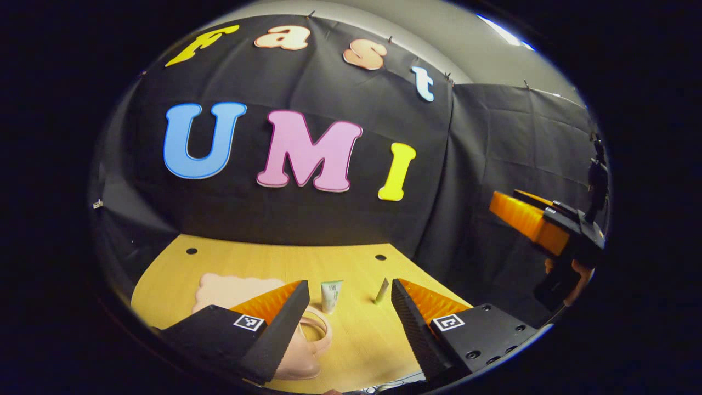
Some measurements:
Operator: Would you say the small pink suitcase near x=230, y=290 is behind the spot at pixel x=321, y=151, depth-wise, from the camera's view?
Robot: No.
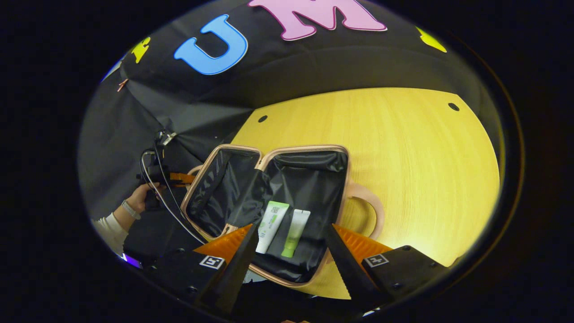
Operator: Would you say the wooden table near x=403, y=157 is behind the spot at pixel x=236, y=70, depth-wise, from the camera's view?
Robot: No.
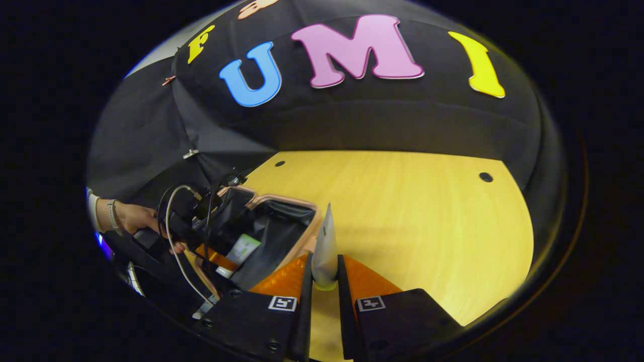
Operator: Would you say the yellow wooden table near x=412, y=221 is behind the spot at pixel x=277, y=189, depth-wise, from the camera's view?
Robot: No.
